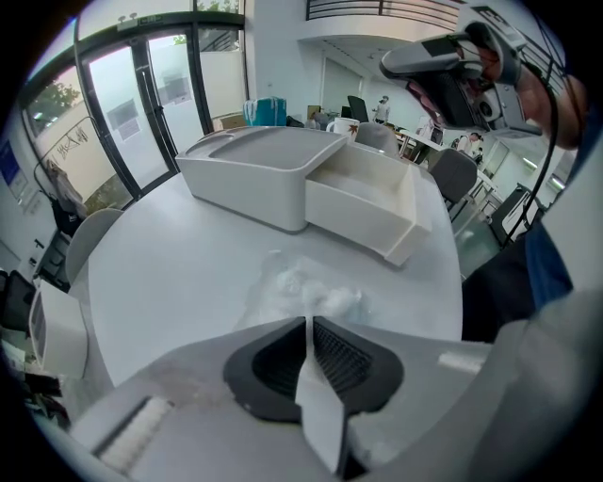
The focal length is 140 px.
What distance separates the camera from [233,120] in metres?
1.61

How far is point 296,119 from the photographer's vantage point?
8.713ft

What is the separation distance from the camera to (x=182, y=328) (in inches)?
4.06

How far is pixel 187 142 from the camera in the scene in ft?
5.16

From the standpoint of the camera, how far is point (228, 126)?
5.296 feet

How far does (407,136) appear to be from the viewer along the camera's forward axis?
91.3cm

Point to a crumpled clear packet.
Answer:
[302, 287]

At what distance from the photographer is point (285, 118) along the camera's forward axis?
159.7 centimetres
